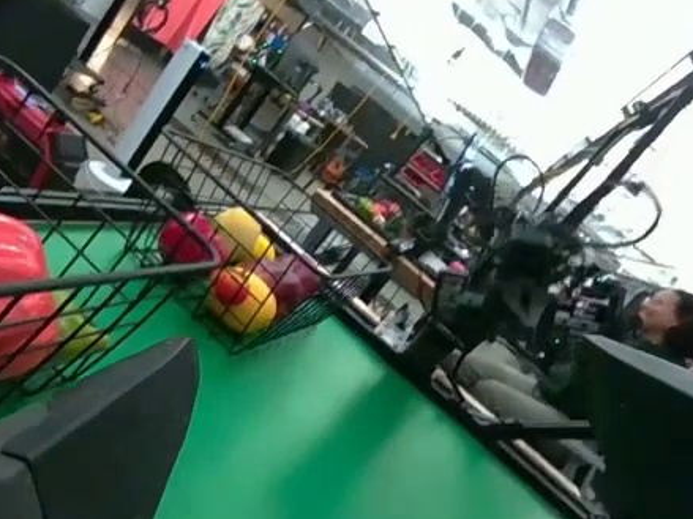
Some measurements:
Find the difference in distance from the camera, point (389, 89) versus point (281, 453). Round it.
Answer: 480 cm
In terms of depth, which comes first from the camera: point (346, 444) or point (335, 38)?
Answer: point (346, 444)
Tell which is farther away: point (542, 448) or point (27, 302).
Answer: point (542, 448)
Along the viewing direction, how far away is point (300, 67)? Round it.
Answer: 532 cm
how far is point (346, 444) from point (300, 67) in real life
Round it.
Answer: 532 cm
